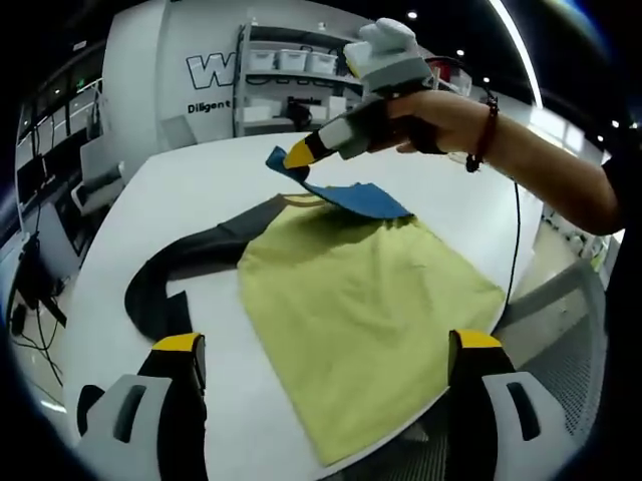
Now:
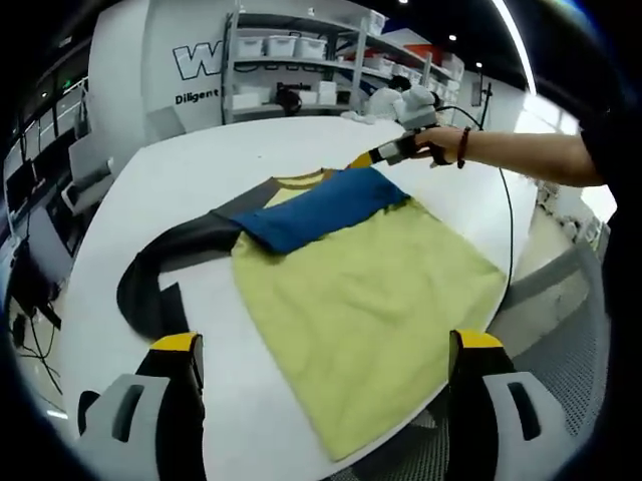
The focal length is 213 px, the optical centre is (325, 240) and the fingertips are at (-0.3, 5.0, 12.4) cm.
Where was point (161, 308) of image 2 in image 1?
[167, 314]
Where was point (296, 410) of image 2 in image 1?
[291, 416]
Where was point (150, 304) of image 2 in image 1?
[157, 309]
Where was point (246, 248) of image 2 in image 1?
[251, 261]
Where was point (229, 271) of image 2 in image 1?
[234, 282]
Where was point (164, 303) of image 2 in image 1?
[170, 309]
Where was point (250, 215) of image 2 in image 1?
[257, 230]
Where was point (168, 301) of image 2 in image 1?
[175, 308]
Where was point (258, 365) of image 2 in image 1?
[258, 373]
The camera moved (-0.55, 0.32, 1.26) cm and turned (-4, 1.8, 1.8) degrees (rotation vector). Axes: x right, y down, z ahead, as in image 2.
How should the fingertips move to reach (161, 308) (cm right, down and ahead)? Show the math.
In image 1: (167, 314)
Lens distortion: too large to triangulate
Depth ≈ 17.5 cm
Right of the camera ≈ -18.2 cm
Down from the camera ≈ 7.5 cm
Offset = (right, down, depth) - fingertips = (-18.2, 7.5, 17.5) - (-0.3, 5.0, 12.4) = (-17.9, 2.5, 5.1) cm
Would closing now pinch that exact spot? no
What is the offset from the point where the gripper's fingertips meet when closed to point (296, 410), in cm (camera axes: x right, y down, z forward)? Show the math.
In image 1: (291, 416)
Lens distortion: too large to triangulate
Depth ≈ 13.4 cm
Right of the camera ≈ -2.4 cm
Down from the camera ≈ 14.1 cm
Offset = (right, down, depth) - fingertips = (-2.4, 14.1, 13.4) - (-0.3, 5.0, 12.4) = (-2.1, 9.1, 1.0) cm
Would closing now pinch that exact spot? no
